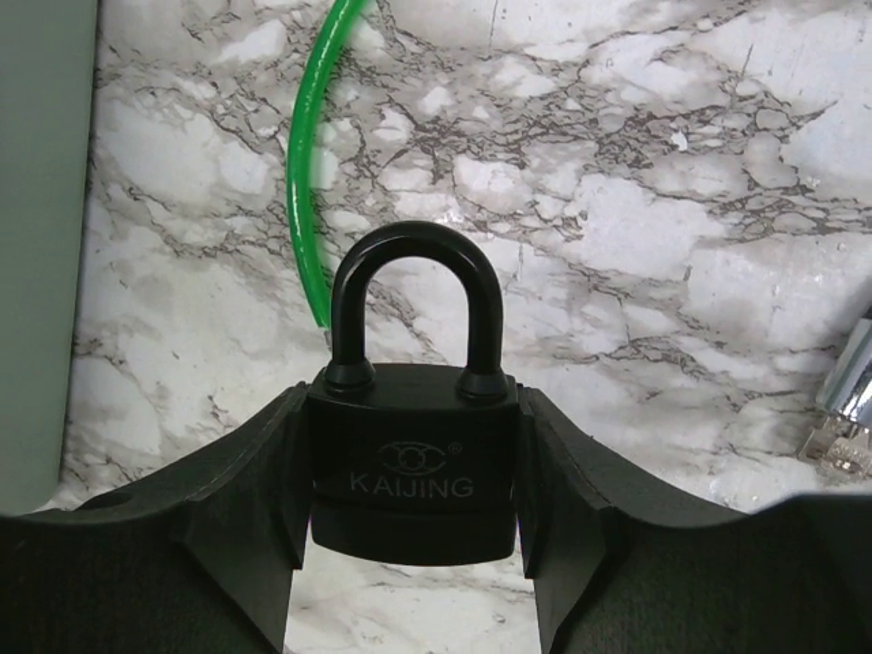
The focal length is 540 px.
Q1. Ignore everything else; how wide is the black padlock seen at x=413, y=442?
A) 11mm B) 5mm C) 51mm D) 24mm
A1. C)

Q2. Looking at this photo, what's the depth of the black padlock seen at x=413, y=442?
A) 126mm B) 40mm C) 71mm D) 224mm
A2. A)

